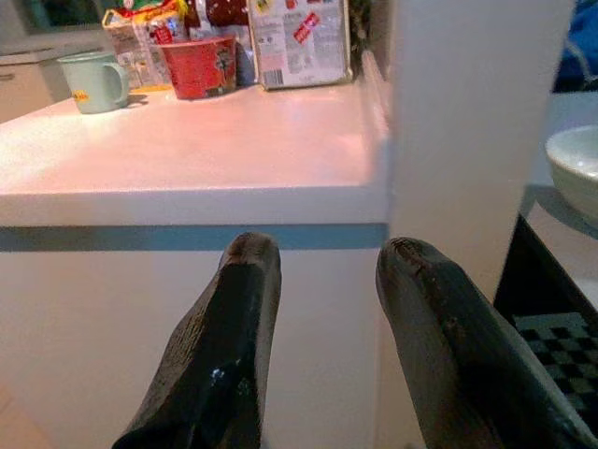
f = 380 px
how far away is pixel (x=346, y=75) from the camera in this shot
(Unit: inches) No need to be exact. About 21 in.
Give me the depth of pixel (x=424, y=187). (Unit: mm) About 254 mm.
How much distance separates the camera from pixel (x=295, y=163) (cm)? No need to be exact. About 31 cm.
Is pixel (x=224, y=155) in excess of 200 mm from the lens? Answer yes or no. Yes.
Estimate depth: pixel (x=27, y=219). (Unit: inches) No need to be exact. About 13 in.
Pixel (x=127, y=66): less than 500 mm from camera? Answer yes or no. No.
